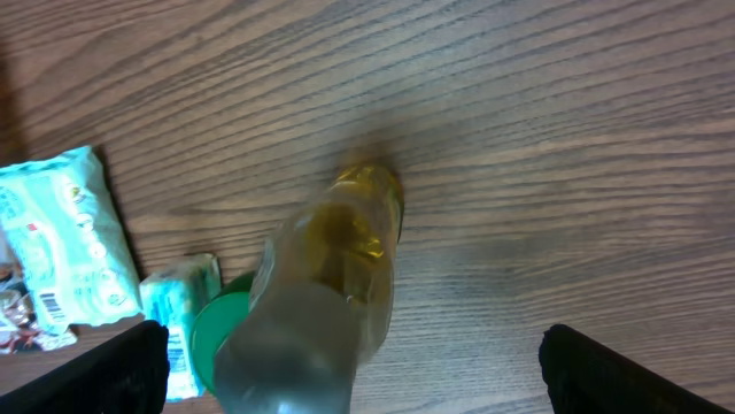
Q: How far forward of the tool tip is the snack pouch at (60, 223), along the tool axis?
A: 13.6 cm
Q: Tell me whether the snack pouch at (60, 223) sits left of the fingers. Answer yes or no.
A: Yes
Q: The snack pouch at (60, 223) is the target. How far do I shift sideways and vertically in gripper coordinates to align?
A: 19.4 cm to the left / 3.7 cm down
